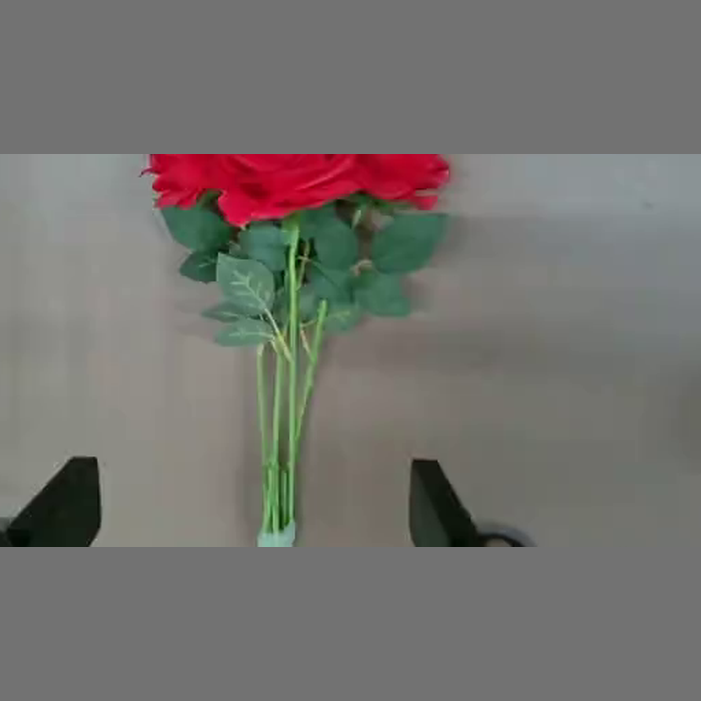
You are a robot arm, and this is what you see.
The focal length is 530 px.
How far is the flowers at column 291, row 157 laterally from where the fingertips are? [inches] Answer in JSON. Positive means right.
{"right_in": 0.3}

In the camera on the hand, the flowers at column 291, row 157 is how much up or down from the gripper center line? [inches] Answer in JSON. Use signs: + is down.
{"down_in": -4.4}

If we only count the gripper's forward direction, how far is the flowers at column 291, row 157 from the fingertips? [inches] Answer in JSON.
{"value_in": 7.6}

